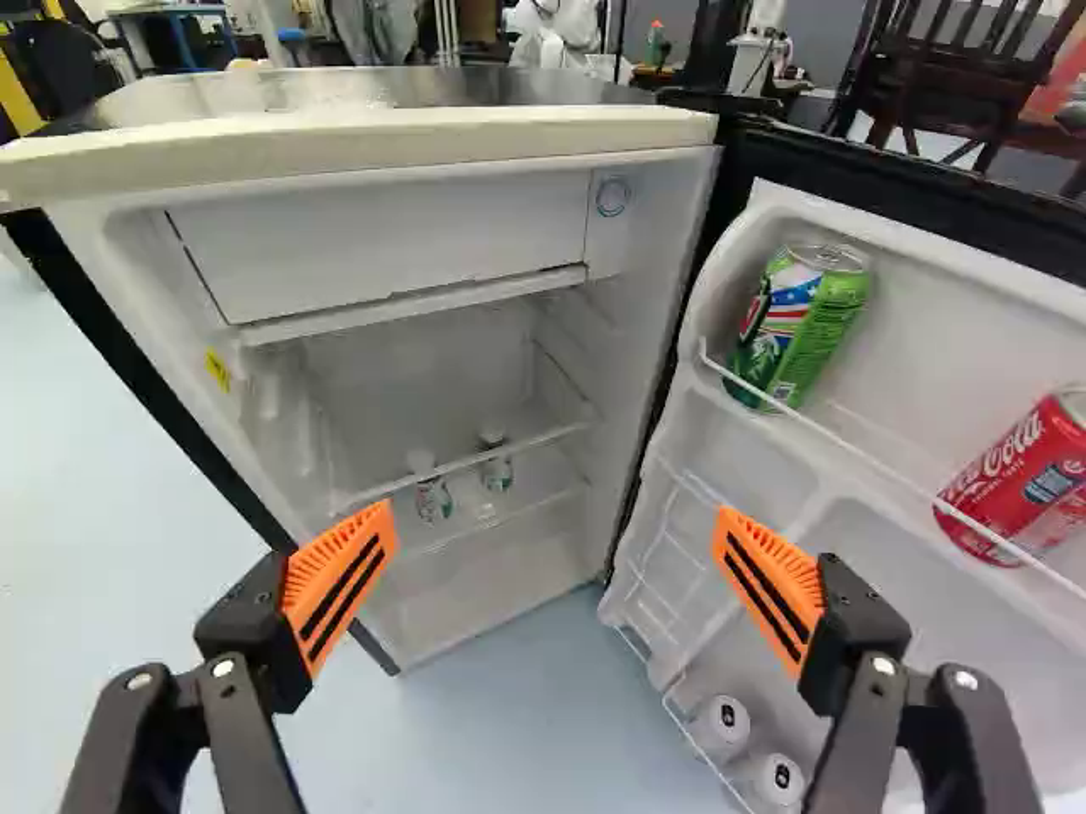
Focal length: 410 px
grip width for the green can at [808, 301] (cm)	6
nearest to cam (the green can at [808, 301]|the shelf lip at [472, 292])	green can
the red can at [1024, 490] range from camera (cm)	21
